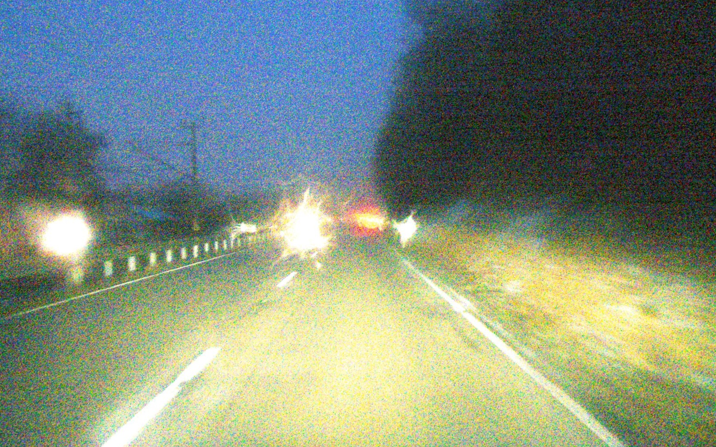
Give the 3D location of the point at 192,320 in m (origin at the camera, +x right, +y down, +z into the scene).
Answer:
(-2.43, 1.36, 10.52)

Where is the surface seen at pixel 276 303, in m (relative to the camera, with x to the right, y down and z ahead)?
(-1.44, 1.36, 12.71)

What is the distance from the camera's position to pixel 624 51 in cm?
1459

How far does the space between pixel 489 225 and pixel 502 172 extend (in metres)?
7.71

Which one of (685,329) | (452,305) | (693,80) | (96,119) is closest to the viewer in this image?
(685,329)

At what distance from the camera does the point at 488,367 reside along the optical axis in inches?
300

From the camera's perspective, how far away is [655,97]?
13314mm

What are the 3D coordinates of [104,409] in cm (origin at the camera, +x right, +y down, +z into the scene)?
(-204, 143, 578)

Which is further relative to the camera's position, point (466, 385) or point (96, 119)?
point (96, 119)

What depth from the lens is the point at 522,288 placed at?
13.2 m

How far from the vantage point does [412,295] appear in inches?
571

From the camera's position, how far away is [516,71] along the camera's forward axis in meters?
24.1

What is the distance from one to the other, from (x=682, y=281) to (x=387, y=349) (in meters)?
3.48

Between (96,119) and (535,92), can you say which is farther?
(535,92)

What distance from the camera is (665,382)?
229 inches

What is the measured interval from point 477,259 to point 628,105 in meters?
6.14

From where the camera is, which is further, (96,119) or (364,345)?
(96,119)

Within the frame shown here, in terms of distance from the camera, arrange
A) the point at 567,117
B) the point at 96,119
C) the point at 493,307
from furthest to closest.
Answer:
the point at 567,117 → the point at 96,119 → the point at 493,307

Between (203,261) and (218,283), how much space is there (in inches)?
318

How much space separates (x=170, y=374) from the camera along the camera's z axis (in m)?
7.05

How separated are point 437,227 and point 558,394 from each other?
30.6 metres

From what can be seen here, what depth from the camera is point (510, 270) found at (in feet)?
50.4

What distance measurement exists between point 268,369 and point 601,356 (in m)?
3.39
